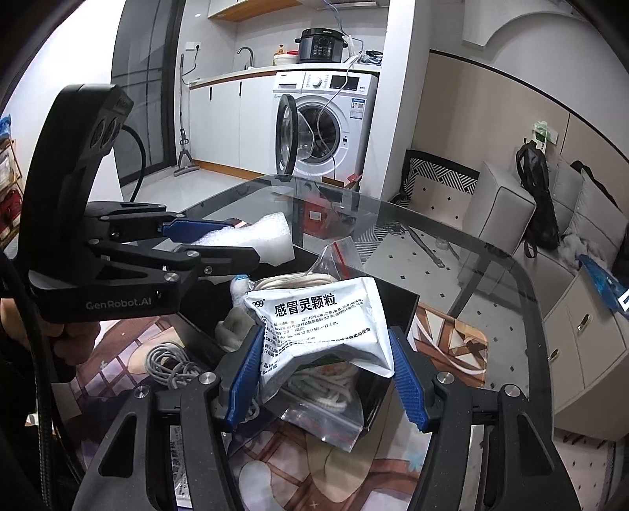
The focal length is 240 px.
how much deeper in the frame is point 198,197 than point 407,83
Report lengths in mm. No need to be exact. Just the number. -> 631
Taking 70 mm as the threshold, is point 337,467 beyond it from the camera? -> Yes.
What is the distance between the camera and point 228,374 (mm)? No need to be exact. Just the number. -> 79
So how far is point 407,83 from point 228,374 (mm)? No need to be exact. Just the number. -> 1337
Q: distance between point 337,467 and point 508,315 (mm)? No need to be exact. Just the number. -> 337
